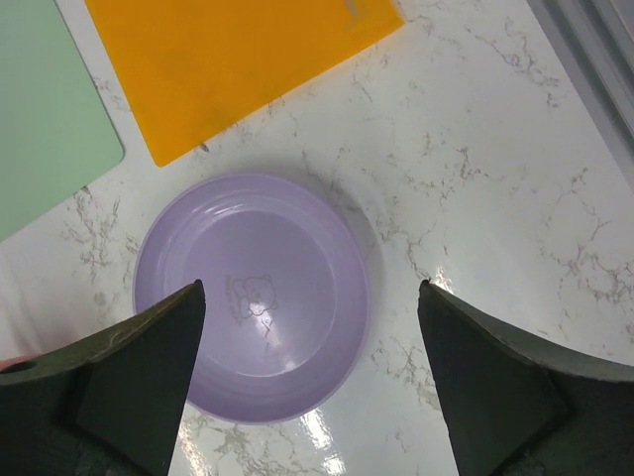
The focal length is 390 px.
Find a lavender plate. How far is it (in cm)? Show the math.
Position in the image: (275, 258)
Edges: (192, 188), (321, 401)
Size in the image = √((321 − 192)² + (401 − 188)²) = 249 px
True size ≈ 19.4 cm
Distance from the camera = focal length × true size / size in the image = 390 × 19.4 / 249 = 30.4 cm
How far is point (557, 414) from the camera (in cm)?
6.4
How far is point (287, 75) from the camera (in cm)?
32.1
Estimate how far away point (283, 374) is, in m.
0.325
